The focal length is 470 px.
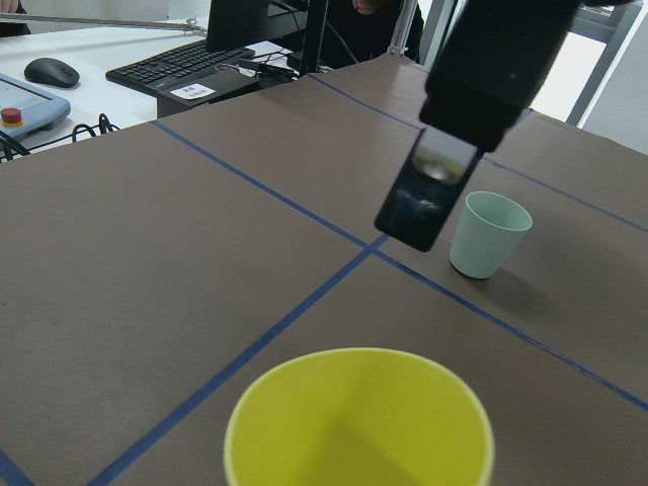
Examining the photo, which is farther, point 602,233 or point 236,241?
point 602,233

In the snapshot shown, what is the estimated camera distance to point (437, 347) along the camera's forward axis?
0.465m

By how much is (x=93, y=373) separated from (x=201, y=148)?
0.390 m

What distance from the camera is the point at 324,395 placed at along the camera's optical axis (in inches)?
7.24

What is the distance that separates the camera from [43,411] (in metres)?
0.338

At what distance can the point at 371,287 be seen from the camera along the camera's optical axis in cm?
51.6

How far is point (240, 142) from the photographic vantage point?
2.345ft

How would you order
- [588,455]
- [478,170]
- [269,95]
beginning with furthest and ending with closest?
[269,95], [478,170], [588,455]

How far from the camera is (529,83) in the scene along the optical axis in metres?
0.135

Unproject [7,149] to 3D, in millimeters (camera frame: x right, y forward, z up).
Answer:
(-423, 625, 128)

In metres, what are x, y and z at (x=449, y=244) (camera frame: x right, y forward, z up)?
(0.163, 0.612, 0.001)

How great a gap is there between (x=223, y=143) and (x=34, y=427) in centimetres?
46.9

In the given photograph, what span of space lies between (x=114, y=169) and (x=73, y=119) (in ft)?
1.135

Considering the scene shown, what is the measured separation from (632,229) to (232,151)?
0.643 metres

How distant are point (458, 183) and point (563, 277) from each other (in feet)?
1.729

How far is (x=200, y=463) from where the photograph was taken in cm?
33.2

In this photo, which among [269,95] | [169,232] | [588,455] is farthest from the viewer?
[269,95]

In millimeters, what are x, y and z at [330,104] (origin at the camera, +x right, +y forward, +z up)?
(13, 901, 269)

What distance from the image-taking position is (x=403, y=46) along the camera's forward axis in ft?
3.963

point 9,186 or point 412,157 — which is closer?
point 412,157

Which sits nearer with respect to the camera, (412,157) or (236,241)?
(412,157)

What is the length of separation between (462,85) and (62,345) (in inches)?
14.78

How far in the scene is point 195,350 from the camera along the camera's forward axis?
406 mm
